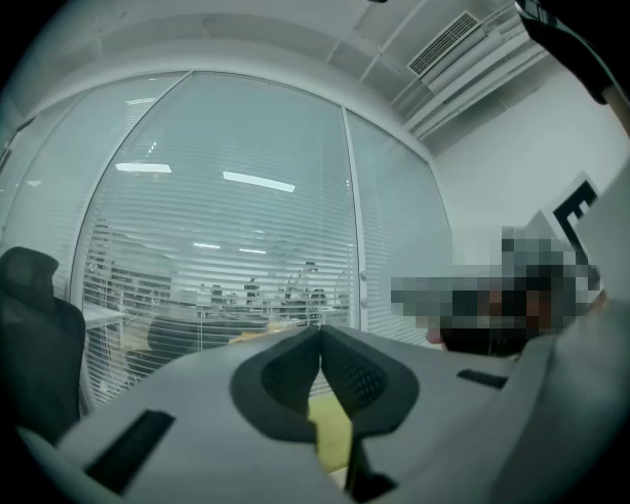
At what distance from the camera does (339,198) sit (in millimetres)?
632

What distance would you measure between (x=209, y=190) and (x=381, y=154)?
0.995 meters

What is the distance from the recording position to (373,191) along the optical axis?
0.732 meters

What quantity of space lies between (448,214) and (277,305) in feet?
5.219

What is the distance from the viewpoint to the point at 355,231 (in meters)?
0.619

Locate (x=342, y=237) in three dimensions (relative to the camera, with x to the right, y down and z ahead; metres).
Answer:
(0.106, -0.056, 0.593)

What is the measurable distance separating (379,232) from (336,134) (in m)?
0.596

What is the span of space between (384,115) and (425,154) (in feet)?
2.009

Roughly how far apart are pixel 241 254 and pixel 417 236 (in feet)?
2.978

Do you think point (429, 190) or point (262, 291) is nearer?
point (262, 291)

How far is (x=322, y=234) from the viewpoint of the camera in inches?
22.21

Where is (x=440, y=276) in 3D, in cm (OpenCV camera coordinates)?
(82.6, 16.4, 84.5)

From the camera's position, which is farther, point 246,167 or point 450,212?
point 450,212

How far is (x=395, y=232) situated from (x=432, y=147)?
1.757 metres

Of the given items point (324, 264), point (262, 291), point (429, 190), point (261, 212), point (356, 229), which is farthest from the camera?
point (429, 190)

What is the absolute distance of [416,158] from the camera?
1.139 m

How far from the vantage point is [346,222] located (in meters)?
0.618

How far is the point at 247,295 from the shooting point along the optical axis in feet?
1.413

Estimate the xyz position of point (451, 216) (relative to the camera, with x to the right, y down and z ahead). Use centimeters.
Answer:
(129.6, -34.1, 115.8)

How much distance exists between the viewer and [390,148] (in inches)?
37.69

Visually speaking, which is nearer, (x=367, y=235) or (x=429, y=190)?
(x=367, y=235)

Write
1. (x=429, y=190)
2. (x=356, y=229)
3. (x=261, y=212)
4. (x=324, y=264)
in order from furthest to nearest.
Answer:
(x=429, y=190) > (x=356, y=229) > (x=324, y=264) > (x=261, y=212)

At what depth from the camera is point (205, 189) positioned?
43.1 cm
